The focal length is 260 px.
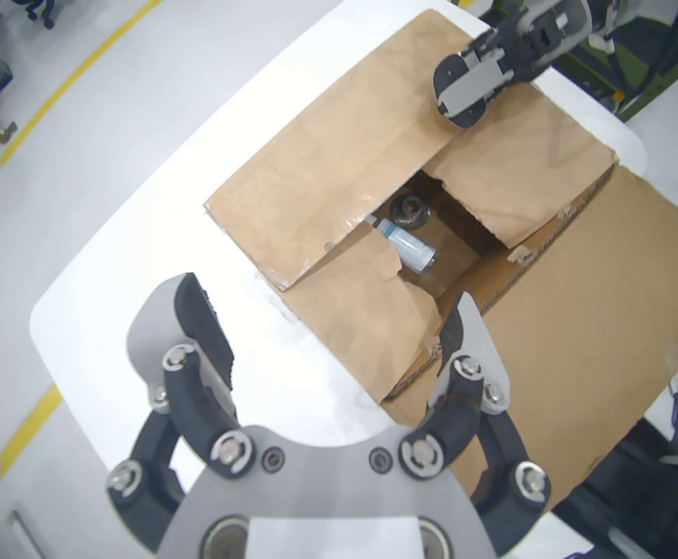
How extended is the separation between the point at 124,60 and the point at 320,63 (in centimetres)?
172.4

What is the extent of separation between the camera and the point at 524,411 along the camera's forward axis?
0.173 meters

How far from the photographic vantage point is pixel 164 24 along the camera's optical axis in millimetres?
1325

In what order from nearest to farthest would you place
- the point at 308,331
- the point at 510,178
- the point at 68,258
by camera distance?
the point at 510,178
the point at 308,331
the point at 68,258

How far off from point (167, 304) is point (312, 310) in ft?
0.469

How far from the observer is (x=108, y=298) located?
421 millimetres

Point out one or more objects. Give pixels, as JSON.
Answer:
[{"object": "small bottle", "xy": [407, 247]}]

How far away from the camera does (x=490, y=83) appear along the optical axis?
0.186m

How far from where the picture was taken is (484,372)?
0.087 meters

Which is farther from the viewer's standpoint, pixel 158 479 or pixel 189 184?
pixel 189 184

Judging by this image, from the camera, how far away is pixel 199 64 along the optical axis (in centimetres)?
124.6

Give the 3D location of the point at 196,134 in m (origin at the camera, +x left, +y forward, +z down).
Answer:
(0.236, 0.437, -0.262)

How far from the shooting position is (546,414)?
6.69 inches

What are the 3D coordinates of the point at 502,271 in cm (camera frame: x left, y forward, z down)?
(-15.9, 22.9, -0.9)

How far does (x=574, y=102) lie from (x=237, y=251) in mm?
595

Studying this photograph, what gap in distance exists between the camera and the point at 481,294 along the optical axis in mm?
228

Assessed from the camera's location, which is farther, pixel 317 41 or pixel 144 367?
pixel 317 41

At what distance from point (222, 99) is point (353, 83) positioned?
1307mm
